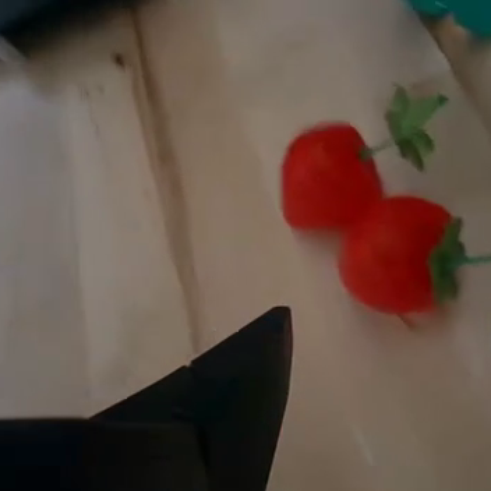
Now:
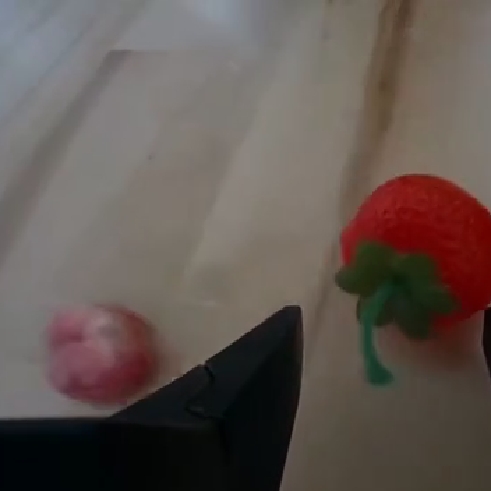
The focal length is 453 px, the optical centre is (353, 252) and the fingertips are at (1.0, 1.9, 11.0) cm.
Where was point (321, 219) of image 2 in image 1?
[169, 283]
